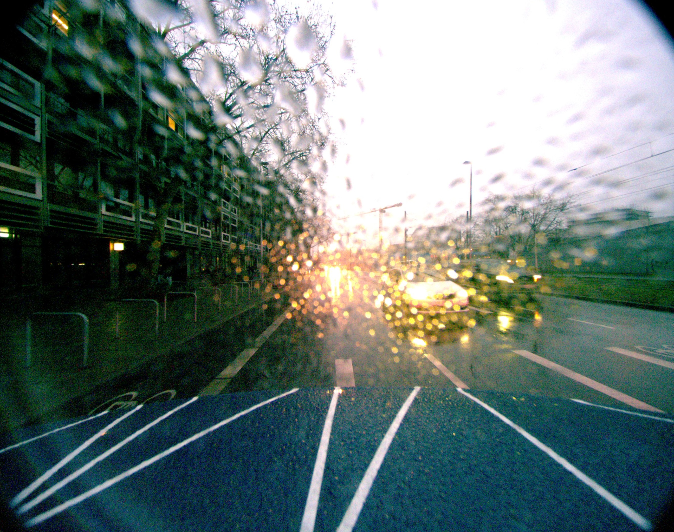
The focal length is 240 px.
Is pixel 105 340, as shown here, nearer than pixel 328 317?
Yes

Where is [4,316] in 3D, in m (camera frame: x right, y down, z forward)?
(-10.73, 1.53, 7.60)

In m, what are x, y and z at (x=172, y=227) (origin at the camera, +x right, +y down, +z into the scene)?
(-13.31, -3.25, 18.98)

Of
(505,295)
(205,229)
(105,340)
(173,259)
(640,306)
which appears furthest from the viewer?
(205,229)

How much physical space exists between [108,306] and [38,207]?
5.57 metres

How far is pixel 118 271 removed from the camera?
1573 centimetres

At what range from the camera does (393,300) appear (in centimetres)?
822

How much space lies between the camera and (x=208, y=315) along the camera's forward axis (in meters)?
8.43

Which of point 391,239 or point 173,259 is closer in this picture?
point 173,259

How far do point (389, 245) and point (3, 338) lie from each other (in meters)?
40.2

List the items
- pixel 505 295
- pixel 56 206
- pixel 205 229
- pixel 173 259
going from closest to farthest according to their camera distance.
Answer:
1. pixel 505 295
2. pixel 56 206
3. pixel 173 259
4. pixel 205 229

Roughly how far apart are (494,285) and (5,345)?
1470 cm

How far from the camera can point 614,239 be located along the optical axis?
35.2 m

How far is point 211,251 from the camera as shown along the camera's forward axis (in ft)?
91.1

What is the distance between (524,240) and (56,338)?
252 feet

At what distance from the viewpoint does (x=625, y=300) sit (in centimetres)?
839

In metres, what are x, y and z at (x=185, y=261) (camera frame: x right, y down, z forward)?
(-14.57, -0.63, 22.61)

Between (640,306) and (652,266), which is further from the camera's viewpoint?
(652,266)

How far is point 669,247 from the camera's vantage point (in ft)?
95.8

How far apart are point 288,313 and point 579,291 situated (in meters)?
13.3

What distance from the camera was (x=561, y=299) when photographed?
9.50 metres

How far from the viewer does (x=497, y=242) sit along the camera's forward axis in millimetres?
61121

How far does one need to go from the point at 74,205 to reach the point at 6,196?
106 inches
